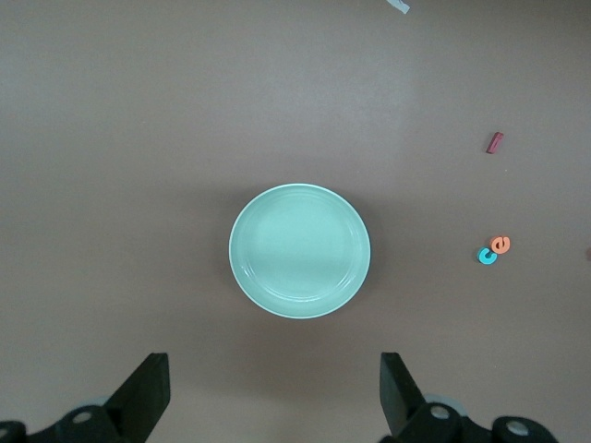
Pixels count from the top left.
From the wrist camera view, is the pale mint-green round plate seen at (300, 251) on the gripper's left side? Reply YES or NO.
NO

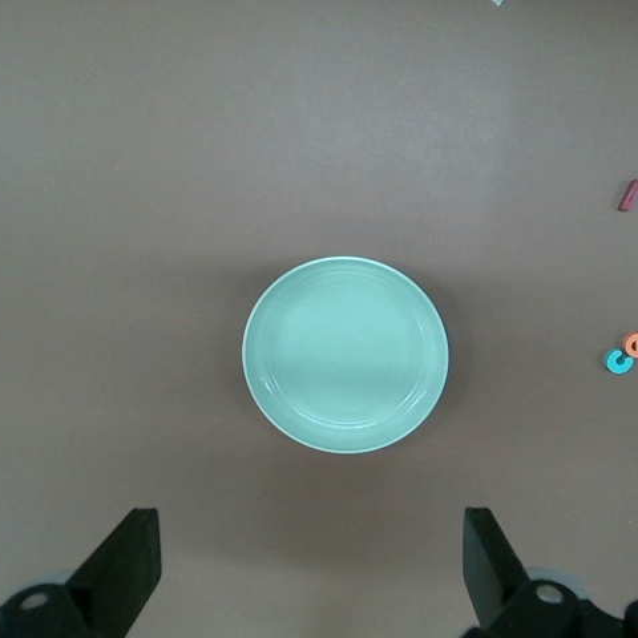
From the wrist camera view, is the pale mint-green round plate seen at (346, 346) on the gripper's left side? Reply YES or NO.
NO

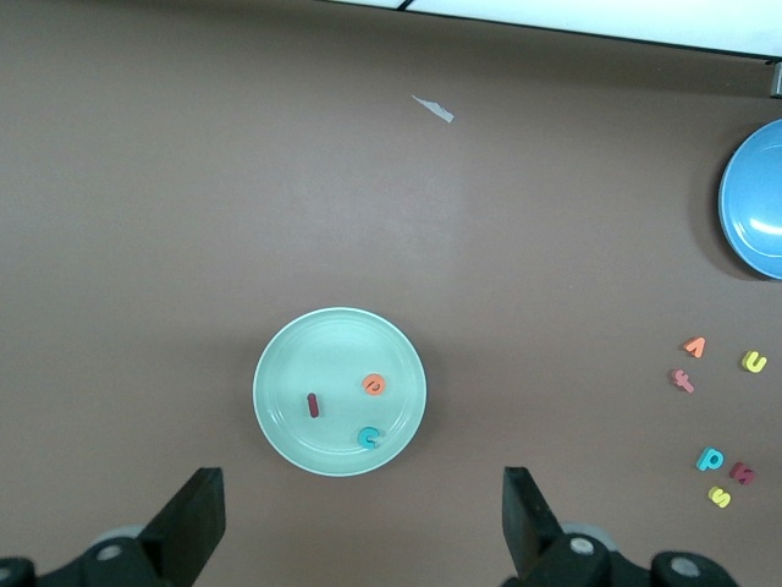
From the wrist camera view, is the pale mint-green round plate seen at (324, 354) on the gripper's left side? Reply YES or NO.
YES

